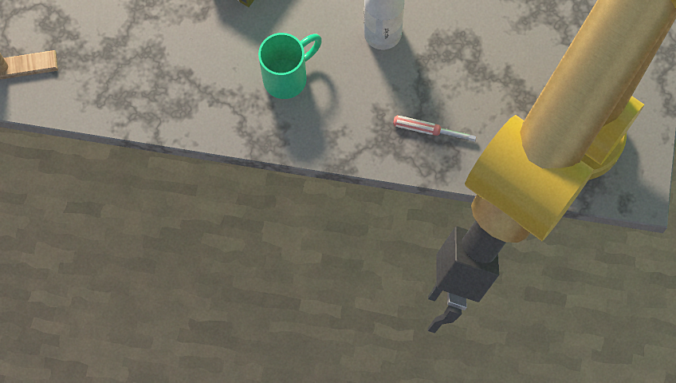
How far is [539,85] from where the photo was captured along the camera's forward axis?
1.860 metres

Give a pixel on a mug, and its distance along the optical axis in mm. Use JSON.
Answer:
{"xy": [284, 60], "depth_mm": 1873}

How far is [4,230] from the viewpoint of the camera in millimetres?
2655

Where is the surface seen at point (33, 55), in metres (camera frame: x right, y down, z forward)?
(-0.451, -0.202, 1.872)

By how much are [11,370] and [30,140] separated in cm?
49.8

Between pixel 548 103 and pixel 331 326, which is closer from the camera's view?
pixel 548 103

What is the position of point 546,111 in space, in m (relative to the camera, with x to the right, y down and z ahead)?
(0.229, -0.088, 1.385)

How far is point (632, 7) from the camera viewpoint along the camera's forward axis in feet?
4.314

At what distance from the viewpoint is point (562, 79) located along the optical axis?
137.1cm

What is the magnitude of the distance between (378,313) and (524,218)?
1.201 m

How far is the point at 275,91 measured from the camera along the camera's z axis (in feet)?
6.024

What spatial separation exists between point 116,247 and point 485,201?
1347 millimetres

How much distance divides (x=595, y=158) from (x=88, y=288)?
1.274 m

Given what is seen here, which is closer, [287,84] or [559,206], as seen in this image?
[559,206]

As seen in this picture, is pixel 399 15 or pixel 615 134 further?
pixel 399 15

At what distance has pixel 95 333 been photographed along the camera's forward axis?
258.5 centimetres

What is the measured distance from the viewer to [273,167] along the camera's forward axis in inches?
72.34

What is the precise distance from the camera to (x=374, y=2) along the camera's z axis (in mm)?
1760
